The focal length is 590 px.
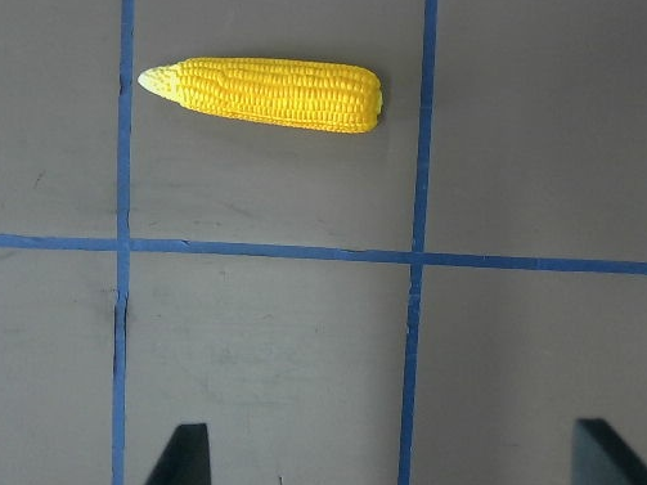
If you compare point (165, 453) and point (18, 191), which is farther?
point (18, 191)

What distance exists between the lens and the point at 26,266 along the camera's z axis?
49.8 centimetres

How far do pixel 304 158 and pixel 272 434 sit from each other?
23.0 centimetres

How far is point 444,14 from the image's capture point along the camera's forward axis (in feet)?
1.51

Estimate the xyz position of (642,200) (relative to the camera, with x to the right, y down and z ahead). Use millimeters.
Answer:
(256, -34, 468)

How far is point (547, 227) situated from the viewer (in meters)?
0.47

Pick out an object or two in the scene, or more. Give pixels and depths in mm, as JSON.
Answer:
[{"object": "corn", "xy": [265, 94], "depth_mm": 428}]

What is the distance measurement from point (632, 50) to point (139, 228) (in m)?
0.42

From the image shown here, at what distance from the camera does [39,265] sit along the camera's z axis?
49.8 cm

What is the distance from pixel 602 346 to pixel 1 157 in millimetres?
513

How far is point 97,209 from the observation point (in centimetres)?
49.0

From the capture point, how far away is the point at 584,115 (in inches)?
18.23

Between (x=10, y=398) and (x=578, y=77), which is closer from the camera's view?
(x=578, y=77)

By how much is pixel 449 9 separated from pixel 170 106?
235 millimetres

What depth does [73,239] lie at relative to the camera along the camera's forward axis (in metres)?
0.49

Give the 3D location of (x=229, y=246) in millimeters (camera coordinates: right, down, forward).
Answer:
(-76, 3, 488)

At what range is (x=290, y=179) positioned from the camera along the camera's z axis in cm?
48.0
